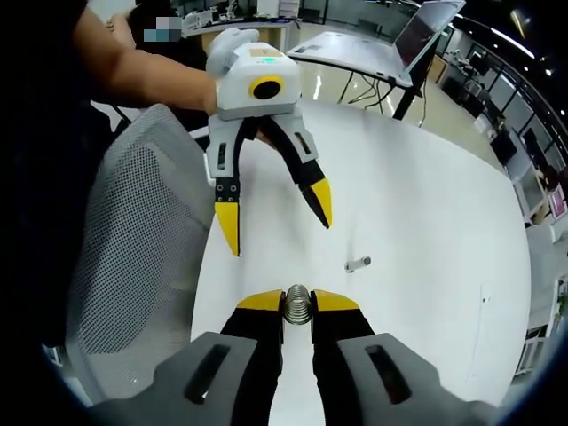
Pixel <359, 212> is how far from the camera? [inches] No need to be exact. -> 12 in
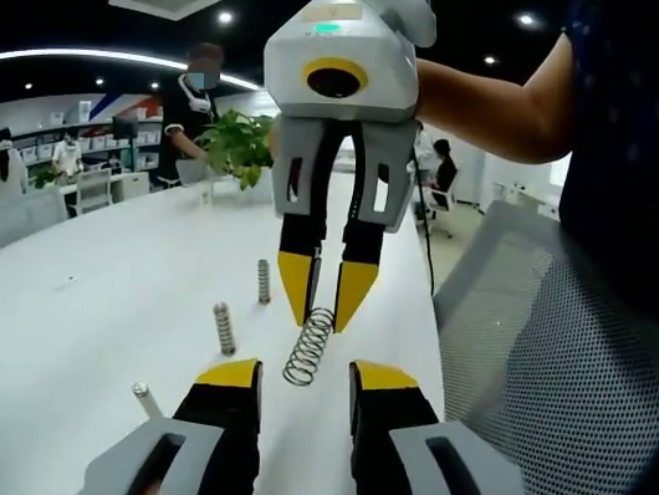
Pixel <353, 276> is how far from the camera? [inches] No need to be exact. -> 6 in
